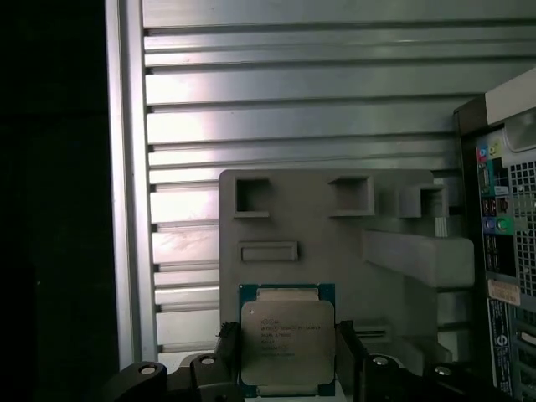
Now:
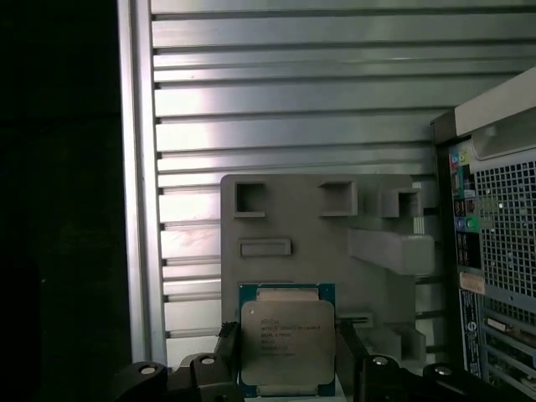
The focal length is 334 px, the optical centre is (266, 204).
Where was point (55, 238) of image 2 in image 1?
[51, 239]
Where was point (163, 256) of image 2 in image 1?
[155, 261]
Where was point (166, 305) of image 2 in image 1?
[158, 315]
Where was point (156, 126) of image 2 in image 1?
[147, 115]
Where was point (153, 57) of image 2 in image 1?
[144, 38]
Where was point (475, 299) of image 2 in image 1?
[505, 310]
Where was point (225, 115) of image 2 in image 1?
[223, 104]
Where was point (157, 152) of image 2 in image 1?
[148, 145]
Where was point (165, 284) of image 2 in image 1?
[157, 292]
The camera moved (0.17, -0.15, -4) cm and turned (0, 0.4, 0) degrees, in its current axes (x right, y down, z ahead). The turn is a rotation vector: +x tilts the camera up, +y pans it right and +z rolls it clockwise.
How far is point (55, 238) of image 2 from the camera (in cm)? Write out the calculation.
In image 1: (51, 239)
Lens distortion: small
Corrected for the turn = (51, 239) rotated by (0, -0.4, 0) degrees = (48, 239)
Disparity in x = 48 - 55 = -7 px, too small to triangulate
Estimated depth ≈ 116.0 cm
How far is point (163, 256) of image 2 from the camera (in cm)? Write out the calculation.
In image 1: (155, 261)
Lens distortion: small
Corrected for the turn = (155, 261) rotated by (0, -0.4, 0) degrees = (152, 261)
Disparity in x = 152 - 163 = -11 px
Pixels from centre = 152 - 266 = -114 px
Depth = (focal length · move right - pixels from centre · move ahead) / disparity = (334 · 0.17 - (-114) · (-4)) / (-11) = (56.78 - 456) / (-11) = -399.22 / (-11) = 36.3 cm
